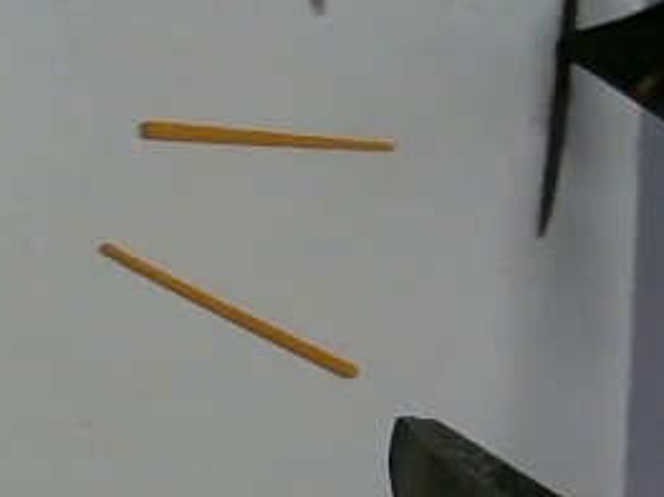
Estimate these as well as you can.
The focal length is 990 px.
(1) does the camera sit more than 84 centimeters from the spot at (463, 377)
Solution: no
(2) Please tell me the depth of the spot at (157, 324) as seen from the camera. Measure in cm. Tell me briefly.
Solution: The distance from the camera to the spot at (157, 324) is 45.7 centimeters.
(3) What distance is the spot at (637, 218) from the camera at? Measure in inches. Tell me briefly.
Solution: The distance from the camera to the spot at (637, 218) is 36.4 inches.
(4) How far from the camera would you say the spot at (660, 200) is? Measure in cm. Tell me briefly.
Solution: The spot at (660, 200) has a depth from the camera of 91.0 centimeters.
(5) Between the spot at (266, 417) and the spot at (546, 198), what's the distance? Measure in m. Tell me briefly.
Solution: The spot at (546, 198) lies at a distance from the spot at (266, 417) of about 0.314 meters.
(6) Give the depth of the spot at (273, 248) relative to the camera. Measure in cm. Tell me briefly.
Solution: The camera is separated from the spot at (273, 248) by 51.9 centimeters.
